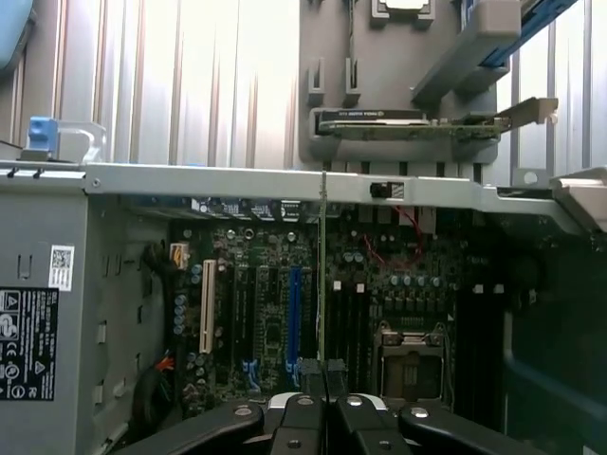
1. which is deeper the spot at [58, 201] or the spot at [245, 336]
The spot at [245, 336] is the more distant one.
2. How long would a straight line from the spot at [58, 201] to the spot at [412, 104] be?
approx 327mm
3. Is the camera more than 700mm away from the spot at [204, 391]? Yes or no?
no
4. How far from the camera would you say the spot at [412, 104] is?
It's roughly 385mm from the lens.
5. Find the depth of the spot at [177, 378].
Close to 336mm.
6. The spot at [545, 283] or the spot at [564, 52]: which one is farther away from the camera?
My answer is the spot at [564, 52].
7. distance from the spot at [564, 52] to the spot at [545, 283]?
My estimate is 270mm.
